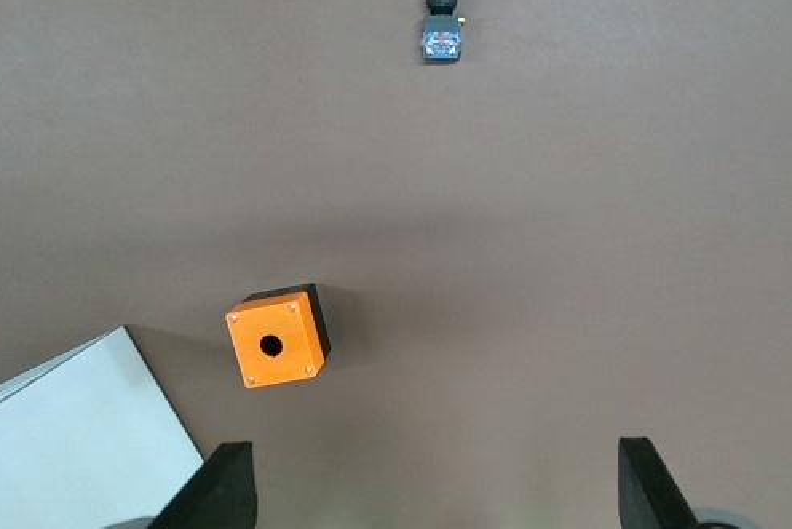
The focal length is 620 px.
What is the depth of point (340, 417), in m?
0.675
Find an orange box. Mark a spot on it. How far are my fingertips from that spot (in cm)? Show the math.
Where the fingertips would meet: pixel (437, 449), depth ≈ 16.4 cm
Orange box: pixel (277, 326), depth ≈ 59.0 cm
Ahead = object depth - fingertip depth = 59.0 - 16.4 = 42.6 cm
Right of the fingertips ≈ -18.1 cm
Down from the fingertips ≈ 3.8 cm
Total distance = √(ahead² + right² + down²) = √(42.6² + (-18.1)² + 3.8²) = 46.4 cm
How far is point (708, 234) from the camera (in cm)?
62.8
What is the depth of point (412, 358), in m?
0.660
